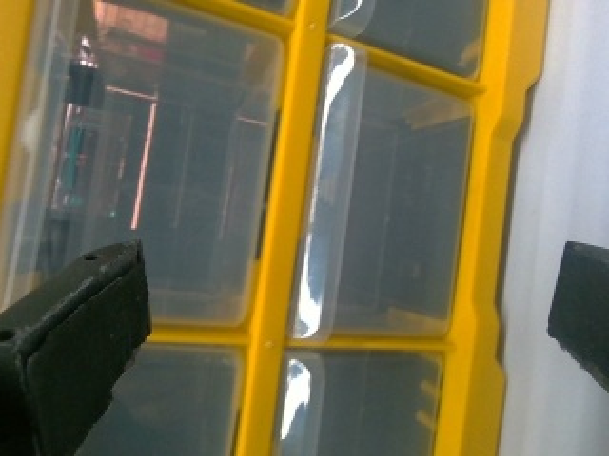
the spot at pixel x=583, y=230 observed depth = 0.165 m.
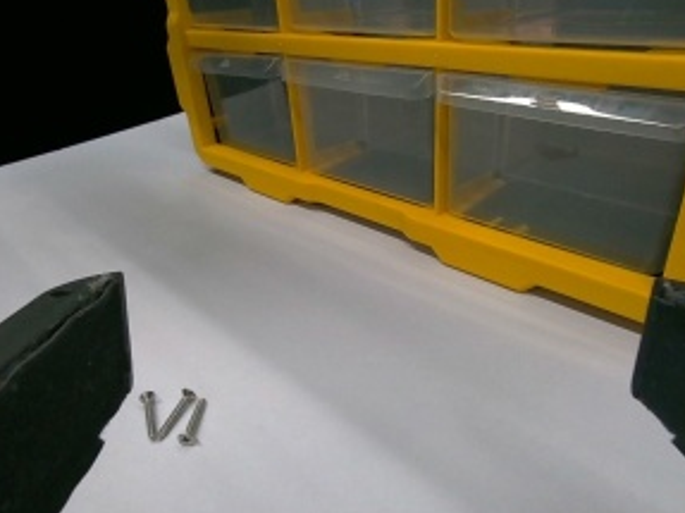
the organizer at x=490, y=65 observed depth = 0.235 m.
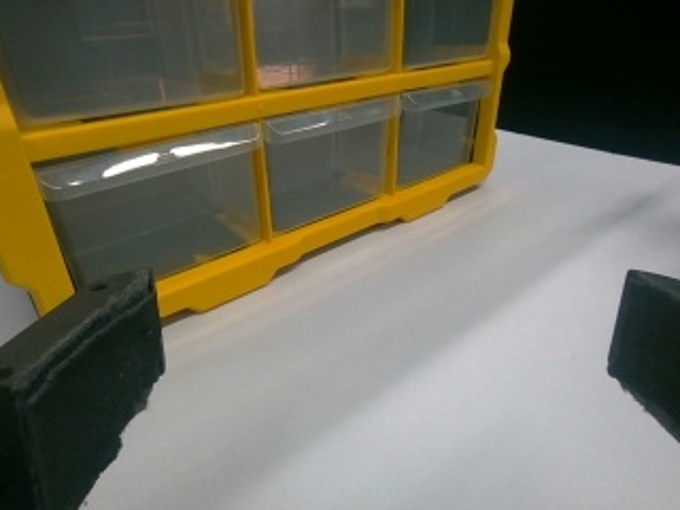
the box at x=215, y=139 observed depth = 0.253 m.
